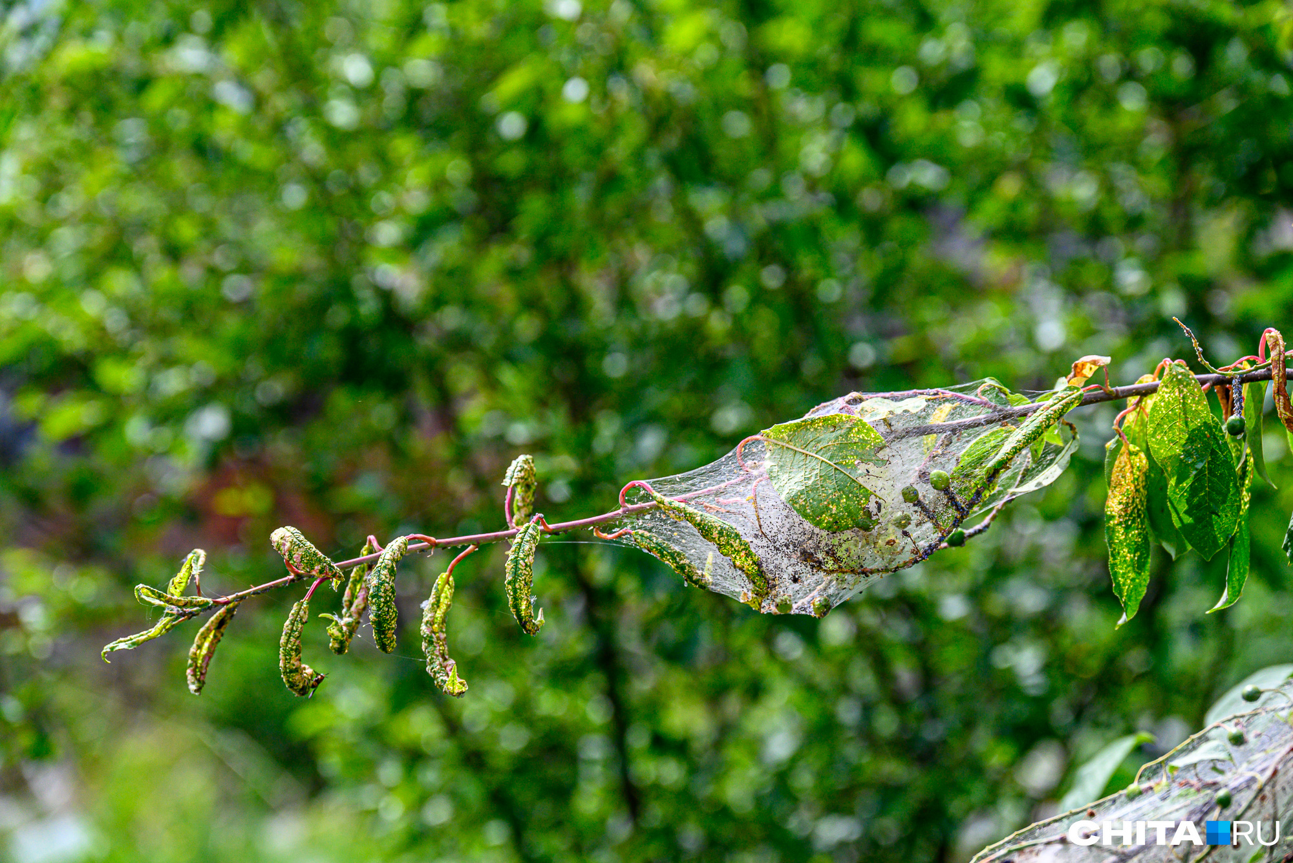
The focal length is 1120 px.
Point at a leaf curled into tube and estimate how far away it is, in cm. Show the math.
Location: (1127, 527)
Endpoints: (1127, 443), (1127, 619)
Size in the image = 619 - 443 = 176 px
Physical size ≈ 6.2 cm
Distance = focal length * physical size / size in the image = 1120 * 6.2 / 176 = 39.5 cm
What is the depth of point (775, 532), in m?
0.41
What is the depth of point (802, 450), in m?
0.39
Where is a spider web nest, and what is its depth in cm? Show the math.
Location: (843, 503)
Endpoints: (622, 542), (1068, 425)
Size in the image = sqrt((1068 - 622)^2 + (542 - 425)^2) = 461 px
Physical size ≈ 16.5 cm
Distance = focal length * physical size / size in the image = 1120 * 16.5 / 461 = 40.1 cm
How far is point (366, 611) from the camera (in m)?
0.37
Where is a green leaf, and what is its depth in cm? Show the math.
Location: (1195, 461)
Endpoints: (1171, 363), (1215, 552)
Size in the image = sqrt((1215 - 1171)^2 + (552 - 363)^2) = 194 px
Physical size ≈ 6.6 cm
Distance = focal length * physical size / size in the image = 1120 * 6.6 / 194 = 38.1 cm
